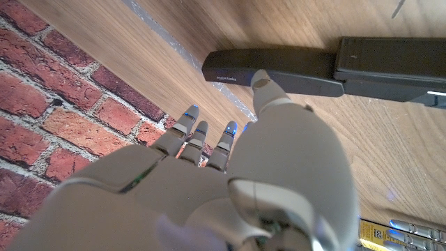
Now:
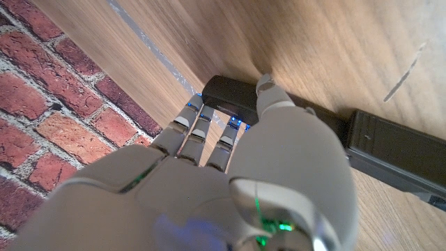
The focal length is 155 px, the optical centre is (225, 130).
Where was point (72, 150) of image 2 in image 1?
[81, 143]
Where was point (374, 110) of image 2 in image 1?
[381, 31]
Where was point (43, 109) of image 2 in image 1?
[45, 106]
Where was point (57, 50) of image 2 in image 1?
[46, 44]
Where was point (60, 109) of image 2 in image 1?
[61, 104]
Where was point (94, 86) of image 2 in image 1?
[90, 77]
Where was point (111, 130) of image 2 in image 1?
[115, 119]
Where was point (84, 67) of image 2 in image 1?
[77, 59]
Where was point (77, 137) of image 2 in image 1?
[83, 129]
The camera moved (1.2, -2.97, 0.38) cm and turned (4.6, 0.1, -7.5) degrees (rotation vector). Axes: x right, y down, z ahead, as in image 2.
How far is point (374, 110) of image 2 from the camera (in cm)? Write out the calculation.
Match in image 1: (381, 31)
Lens distortion: small, but non-square pixels can throw off triangulation
Depth by eye ≈ 11.9 cm
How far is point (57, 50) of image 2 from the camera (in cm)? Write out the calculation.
Match in image 1: (46, 44)
Lens distortion: small, but non-square pixels can throw off triangulation
Depth by eye ≈ 34.9 cm
